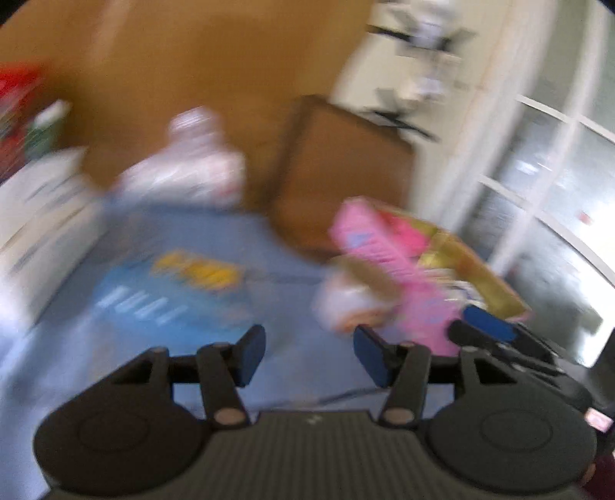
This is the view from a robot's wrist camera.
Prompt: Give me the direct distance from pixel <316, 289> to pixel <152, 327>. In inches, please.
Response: 7.8 inches

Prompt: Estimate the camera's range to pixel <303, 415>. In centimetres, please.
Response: 6.0 centimetres

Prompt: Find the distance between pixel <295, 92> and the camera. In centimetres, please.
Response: 43.7 centimetres

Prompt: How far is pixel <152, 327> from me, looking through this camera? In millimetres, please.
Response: 194 millimetres

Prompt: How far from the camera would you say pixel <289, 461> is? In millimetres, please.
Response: 46 millimetres

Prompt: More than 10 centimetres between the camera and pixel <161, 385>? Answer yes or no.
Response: no

